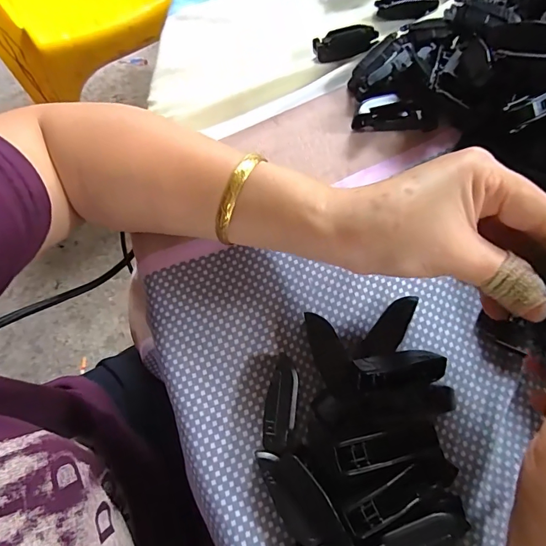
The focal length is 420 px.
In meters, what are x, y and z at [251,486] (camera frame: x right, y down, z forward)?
(-0.012, 0.124, 0.240)

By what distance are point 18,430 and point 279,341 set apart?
156 mm

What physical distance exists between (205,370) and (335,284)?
101 millimetres

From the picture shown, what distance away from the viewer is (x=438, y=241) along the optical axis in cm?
18.9

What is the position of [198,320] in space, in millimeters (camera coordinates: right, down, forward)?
(-48, 31, 269)

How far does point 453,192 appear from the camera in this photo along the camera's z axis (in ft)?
0.630

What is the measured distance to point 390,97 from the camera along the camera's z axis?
11.67 inches

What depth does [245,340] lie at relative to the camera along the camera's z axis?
266 millimetres

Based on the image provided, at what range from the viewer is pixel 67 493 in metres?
0.239

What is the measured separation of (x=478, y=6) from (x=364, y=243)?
0.211 m

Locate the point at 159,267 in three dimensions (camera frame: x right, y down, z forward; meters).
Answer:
(-0.077, -0.004, 0.281)

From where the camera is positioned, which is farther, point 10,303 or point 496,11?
point 10,303

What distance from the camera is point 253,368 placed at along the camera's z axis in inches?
10.30

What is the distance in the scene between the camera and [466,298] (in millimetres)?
274

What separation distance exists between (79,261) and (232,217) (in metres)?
1.052

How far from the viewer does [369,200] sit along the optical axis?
0.194 metres

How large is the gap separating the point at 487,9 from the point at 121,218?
282 millimetres

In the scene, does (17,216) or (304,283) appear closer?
(17,216)

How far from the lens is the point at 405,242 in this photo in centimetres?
19.1

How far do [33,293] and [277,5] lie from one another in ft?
3.444

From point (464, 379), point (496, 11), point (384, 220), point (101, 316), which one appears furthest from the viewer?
point (101, 316)

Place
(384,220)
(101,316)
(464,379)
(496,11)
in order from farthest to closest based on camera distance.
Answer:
(101,316) > (496,11) > (464,379) > (384,220)

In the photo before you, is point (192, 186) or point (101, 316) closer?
point (192, 186)
